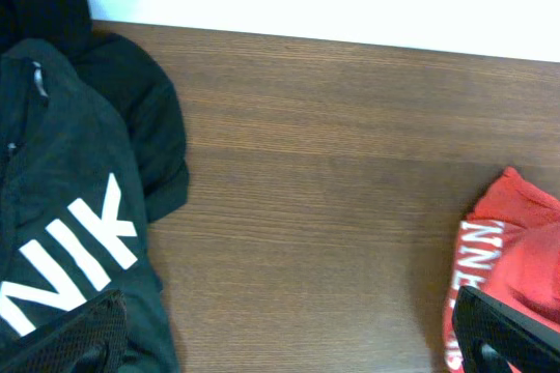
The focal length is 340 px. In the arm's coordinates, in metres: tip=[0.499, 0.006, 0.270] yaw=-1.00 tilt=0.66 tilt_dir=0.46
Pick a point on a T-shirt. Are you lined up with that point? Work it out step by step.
T-shirt: at (539, 254)
Going straight down, the gripper lands at: (268, 268)
Gap right in the image ≈ 0.265 m
Gap up in the image ≈ 0.018 m
Image right, in the arm's axes = (cos(yaw), sin(yaw)) = (cos(-1.00), sin(-1.00)) = (0.540, -0.841)
Image up, in the arm's axes = (-sin(yaw), cos(yaw)) = (0.841, 0.540)
Move = gap right × image right + gap up × image up = 0.265 × (0.540, -0.841) + 0.018 × (0.841, 0.540) = (0.158, -0.213) m
New position = tip + move = (0.499, 0.006) + (0.158, -0.213) = (0.657, -0.207) m
Distance to move = √(0.158² + (-0.213)²) = 0.265 m
Lined up (within 0.02 m)? 0.265 ≥ 0.02, so no
